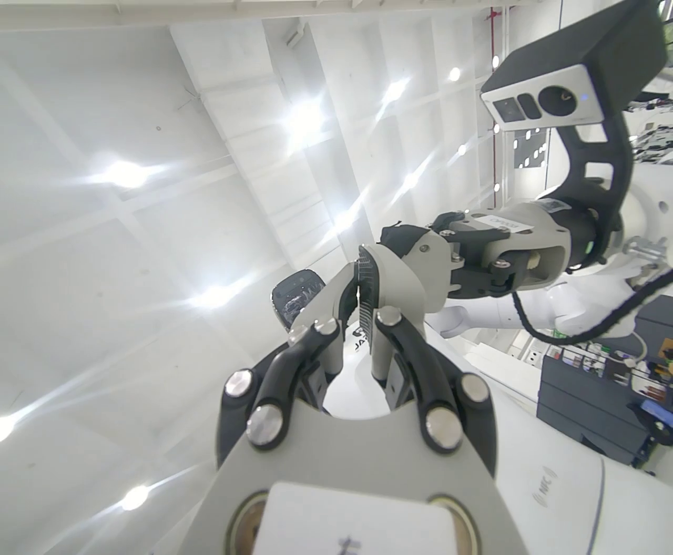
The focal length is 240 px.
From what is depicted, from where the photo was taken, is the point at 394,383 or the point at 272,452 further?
the point at 394,383

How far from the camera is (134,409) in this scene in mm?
2722

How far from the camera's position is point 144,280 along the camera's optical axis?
2.908 meters

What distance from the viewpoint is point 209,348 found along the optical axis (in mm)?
3297

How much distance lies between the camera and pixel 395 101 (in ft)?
16.982

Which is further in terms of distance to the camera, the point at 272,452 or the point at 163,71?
the point at 163,71

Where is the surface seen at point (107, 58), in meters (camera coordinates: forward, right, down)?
(2.769, -2.969, -2.390)

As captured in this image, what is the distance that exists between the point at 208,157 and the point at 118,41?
4.805 feet

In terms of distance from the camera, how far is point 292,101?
4200 mm

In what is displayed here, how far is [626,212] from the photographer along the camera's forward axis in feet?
0.500

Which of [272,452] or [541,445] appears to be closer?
[272,452]

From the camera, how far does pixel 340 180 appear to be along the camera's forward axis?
16.422 feet

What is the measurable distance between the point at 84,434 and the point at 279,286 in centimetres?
367.4

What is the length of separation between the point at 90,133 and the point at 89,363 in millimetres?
2631

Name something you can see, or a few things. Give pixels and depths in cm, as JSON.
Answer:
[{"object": "dark cabinet", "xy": [589, 399], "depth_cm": 352.5}]

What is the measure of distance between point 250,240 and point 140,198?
1.457 meters

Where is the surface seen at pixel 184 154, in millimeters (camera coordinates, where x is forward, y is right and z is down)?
(3323, -2440, -1482)

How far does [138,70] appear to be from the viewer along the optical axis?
294.9 centimetres
